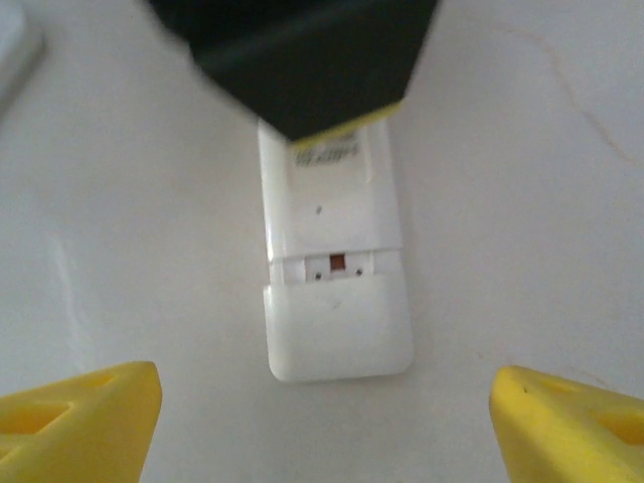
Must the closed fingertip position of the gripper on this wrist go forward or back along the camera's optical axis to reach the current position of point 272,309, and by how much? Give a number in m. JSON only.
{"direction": "forward", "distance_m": 0.057}

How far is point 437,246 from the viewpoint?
16.9 centimetres

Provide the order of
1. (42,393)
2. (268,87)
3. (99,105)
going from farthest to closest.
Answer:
(99,105) → (268,87) → (42,393)

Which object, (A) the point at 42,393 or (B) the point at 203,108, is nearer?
(A) the point at 42,393

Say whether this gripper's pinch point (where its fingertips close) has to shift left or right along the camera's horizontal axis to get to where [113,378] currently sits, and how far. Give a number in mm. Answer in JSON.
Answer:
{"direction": "left", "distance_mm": 44}

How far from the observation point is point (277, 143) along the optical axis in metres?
0.16

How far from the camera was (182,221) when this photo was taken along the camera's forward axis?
16.6 centimetres

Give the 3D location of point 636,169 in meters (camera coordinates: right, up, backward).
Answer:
(0.146, 0.033, -0.180)

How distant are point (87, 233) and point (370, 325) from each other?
122 millimetres

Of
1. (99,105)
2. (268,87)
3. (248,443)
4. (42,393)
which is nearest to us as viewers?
(42,393)

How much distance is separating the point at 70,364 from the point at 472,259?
0.551 feet

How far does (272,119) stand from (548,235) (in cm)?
13.5

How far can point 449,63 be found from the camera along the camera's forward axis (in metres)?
0.19

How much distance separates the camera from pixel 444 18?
0.19 meters

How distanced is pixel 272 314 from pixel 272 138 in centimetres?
6.9

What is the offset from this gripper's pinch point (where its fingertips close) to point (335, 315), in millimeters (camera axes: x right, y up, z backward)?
(4, 6, -55)

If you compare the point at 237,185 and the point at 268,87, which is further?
the point at 237,185

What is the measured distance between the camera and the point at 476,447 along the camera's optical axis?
154mm

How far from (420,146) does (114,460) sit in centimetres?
15.7

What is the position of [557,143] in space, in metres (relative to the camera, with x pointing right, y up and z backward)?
(0.110, 0.045, -0.181)

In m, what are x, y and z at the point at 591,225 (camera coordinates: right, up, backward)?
(0.120, 0.007, -0.174)

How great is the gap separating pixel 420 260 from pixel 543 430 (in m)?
0.10

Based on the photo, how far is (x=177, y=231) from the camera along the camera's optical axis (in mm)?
165

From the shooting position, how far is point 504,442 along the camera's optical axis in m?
0.09

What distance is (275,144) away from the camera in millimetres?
157

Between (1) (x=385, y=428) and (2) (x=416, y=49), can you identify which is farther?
(1) (x=385, y=428)

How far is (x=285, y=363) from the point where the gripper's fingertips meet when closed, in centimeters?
6.0
